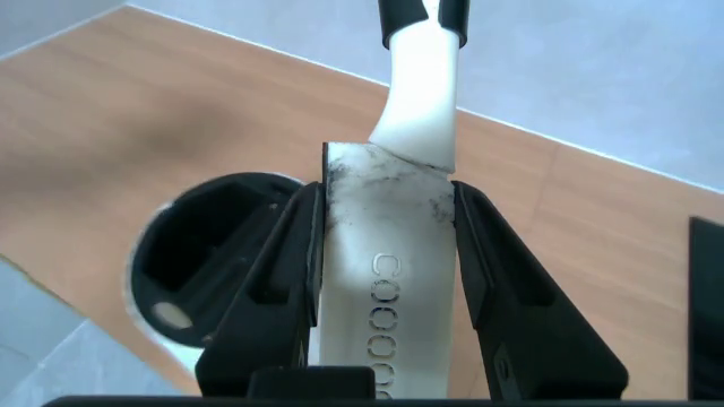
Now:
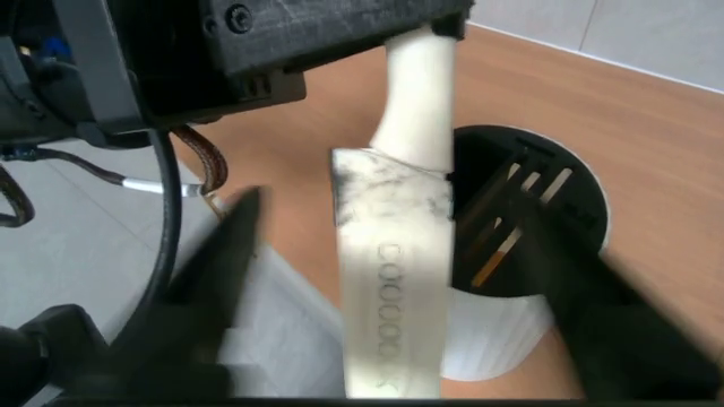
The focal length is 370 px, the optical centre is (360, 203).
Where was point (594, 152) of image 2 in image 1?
hidden
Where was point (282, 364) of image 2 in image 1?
out of view
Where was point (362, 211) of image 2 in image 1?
moved
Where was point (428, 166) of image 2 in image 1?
moved
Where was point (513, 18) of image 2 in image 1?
[333, 58]
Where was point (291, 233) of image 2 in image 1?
[101, 290]
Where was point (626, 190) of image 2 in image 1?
hidden
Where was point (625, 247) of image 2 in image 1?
hidden
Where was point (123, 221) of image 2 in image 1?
out of view
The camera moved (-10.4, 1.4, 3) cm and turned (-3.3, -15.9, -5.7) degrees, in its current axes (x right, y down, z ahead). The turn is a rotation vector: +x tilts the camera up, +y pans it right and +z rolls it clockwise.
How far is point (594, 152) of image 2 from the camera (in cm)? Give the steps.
Match in image 1: hidden, so can't triangulate
Depth: about 54.8 cm
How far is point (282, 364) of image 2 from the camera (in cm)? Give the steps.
Match in image 1: out of view, so can't triangulate
Depth: about 124.6 cm
